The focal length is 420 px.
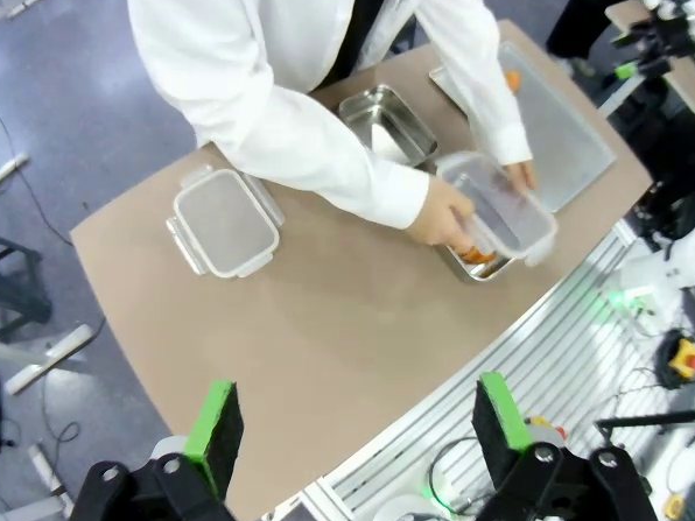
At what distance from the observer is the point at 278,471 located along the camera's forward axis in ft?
1.937

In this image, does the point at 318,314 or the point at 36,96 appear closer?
the point at 318,314

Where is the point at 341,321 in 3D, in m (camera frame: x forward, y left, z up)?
(0.678, 0.011, -0.098)

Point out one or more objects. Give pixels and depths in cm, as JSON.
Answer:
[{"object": "counter", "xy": [313, 336], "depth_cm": 66.5}]

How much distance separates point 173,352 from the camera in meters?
0.628

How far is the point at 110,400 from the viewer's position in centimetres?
133.5

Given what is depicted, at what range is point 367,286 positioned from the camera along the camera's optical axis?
703mm

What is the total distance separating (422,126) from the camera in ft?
2.509

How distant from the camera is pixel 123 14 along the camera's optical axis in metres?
1.917

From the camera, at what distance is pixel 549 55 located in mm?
2251

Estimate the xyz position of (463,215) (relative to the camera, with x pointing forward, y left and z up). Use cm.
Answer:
(60.4, -17.0, 6.7)

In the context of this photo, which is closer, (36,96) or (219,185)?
(219,185)

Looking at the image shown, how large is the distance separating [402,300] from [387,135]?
328 millimetres

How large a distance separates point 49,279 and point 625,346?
6.568 feet

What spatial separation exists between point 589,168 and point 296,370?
779 millimetres

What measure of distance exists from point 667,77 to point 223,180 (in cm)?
179.0

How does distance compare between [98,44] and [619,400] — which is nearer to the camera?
[619,400]

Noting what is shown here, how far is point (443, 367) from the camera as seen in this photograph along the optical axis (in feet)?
2.211
